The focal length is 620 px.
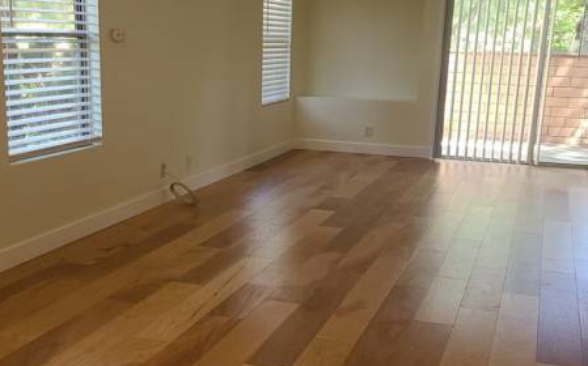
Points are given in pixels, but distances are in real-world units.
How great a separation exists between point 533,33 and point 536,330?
4465mm

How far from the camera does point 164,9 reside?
4.63 metres

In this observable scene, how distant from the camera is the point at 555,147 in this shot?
7.53 m

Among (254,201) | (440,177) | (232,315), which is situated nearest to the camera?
(232,315)

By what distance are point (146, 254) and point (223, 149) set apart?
2177 millimetres

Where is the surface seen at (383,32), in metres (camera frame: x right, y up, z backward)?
(1.05, 1.79, -7.24)

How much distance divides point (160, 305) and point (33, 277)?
2.67ft

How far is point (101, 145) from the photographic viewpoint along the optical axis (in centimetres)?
413

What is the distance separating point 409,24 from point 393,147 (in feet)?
4.72

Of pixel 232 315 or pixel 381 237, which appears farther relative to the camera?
pixel 381 237

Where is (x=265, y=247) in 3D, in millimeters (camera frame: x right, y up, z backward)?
(-182, -408, -3945)

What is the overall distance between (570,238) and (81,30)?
3534 mm

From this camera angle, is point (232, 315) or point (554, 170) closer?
point (232, 315)

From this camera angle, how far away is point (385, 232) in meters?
4.32

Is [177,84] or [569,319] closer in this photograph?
[569,319]

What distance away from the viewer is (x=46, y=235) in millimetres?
3733

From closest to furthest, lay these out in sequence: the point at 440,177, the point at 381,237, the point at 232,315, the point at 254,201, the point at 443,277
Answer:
the point at 232,315 < the point at 443,277 < the point at 381,237 < the point at 254,201 < the point at 440,177

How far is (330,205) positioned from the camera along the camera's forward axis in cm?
498

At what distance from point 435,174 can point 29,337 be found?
445cm

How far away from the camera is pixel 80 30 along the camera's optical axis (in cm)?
389

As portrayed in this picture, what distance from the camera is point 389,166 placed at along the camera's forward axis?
6591mm

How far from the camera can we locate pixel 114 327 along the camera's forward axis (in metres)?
2.82

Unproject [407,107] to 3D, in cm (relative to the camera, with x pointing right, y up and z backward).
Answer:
(131, 87, -708)
